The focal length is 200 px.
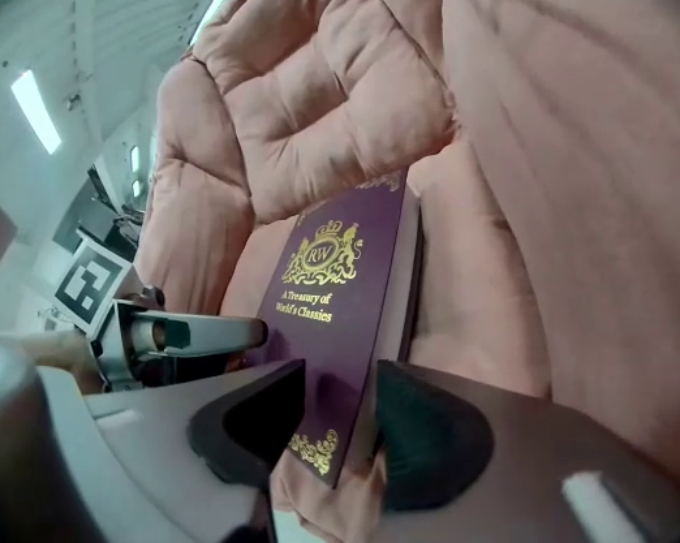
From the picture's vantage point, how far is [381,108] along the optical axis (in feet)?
0.568

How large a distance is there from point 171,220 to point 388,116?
1.094 ft

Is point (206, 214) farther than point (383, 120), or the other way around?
point (206, 214)

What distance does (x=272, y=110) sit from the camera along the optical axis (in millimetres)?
245

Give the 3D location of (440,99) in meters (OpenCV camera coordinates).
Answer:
(0.098, -0.167, 0.141)

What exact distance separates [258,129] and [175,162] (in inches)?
6.84

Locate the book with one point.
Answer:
(334, 291)

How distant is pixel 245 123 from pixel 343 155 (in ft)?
0.669

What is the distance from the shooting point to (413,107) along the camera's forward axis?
6.12 inches

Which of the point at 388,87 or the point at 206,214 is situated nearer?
the point at 388,87

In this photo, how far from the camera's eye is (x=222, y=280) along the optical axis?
28.0 cm

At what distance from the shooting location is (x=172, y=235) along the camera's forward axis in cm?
24.1

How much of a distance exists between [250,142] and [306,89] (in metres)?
0.130

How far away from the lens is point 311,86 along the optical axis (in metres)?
0.209

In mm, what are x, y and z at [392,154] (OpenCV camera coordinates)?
(57, -127, 190)

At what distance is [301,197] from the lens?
27.0cm

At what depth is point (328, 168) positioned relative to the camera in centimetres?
23.7

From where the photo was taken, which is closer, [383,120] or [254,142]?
[383,120]
